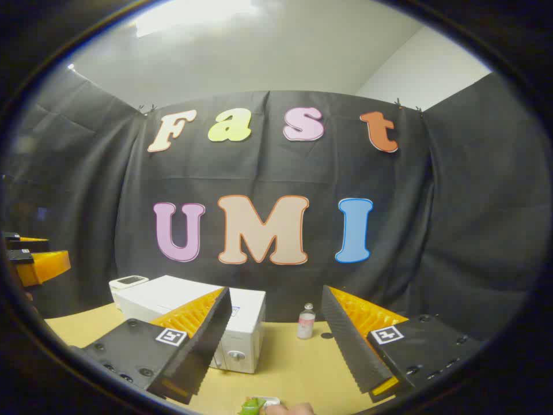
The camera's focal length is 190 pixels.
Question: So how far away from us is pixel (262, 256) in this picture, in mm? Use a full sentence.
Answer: Pixel (262, 256) appears at a camera distance of 722 millimetres.

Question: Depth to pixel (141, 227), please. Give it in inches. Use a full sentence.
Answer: Pixel (141, 227) sits 29 inches from the camera.

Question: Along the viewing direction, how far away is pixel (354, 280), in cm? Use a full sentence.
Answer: The distance from the camera to pixel (354, 280) is 70 centimetres.

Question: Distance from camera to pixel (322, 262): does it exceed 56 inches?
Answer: No.

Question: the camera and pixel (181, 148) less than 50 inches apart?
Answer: Yes.

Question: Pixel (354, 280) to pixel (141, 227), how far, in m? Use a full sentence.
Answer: The Euclidean distance from pixel (354, 280) to pixel (141, 227) measures 1.04 metres.

